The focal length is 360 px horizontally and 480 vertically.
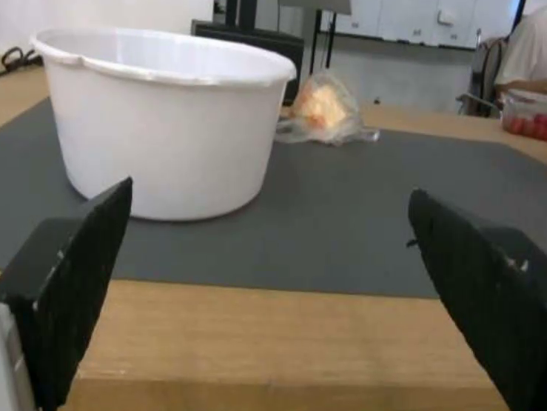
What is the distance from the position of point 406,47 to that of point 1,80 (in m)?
3.277

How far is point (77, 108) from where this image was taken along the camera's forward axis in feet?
0.794

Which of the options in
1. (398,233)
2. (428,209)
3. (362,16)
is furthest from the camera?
(362,16)

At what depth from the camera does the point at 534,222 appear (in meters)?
0.404

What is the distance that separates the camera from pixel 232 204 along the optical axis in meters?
0.301

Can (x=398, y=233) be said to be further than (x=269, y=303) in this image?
Yes

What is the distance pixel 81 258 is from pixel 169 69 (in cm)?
36.5

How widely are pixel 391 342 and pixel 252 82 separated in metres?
0.154

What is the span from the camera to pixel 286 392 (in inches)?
7.51

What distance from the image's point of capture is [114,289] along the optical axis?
0.705 feet

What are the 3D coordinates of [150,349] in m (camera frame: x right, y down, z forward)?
(-0.066, 0.058, 0.187)

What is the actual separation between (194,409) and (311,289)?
0.328 feet

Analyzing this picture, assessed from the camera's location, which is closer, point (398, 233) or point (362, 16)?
point (398, 233)

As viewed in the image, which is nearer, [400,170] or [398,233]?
[398,233]

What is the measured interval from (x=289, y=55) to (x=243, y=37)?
0.297 feet

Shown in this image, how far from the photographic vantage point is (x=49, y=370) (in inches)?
3.04

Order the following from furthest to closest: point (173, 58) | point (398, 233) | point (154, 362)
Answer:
1. point (173, 58)
2. point (398, 233)
3. point (154, 362)

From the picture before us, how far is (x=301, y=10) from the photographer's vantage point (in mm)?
2958

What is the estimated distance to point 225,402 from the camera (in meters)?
0.187

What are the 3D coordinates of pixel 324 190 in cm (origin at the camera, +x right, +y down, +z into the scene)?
(5.3, -1.2, 38.5)

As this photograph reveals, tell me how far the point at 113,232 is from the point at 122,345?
0.302ft

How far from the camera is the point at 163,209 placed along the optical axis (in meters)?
0.269

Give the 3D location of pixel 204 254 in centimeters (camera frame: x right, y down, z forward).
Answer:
(-5.0, 2.6, 25.8)
